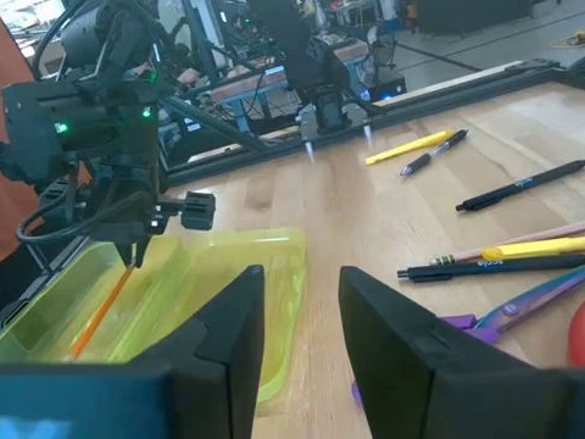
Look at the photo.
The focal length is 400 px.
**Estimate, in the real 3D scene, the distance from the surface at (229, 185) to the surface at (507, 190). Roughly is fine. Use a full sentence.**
As the crow flies, the surface at (229, 185) to the surface at (507, 190) is 43 cm.

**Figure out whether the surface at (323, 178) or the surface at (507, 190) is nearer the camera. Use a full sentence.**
Between the surface at (507, 190) and the surface at (323, 178), the one more in the foreground is the surface at (507, 190).

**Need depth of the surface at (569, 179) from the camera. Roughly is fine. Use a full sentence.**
Relative to the camera, the surface at (569, 179) sits at a depth of 42 cm.

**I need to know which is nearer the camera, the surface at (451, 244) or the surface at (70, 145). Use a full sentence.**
Of the surface at (451, 244) and the surface at (70, 145), the one in front from the camera's view is the surface at (70, 145).

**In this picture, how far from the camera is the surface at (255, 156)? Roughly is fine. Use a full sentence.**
The distance between the lens and the surface at (255, 156) is 76 cm.

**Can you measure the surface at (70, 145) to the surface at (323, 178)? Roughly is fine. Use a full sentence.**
The actual distance between the surface at (70, 145) and the surface at (323, 178) is close to 38 cm.

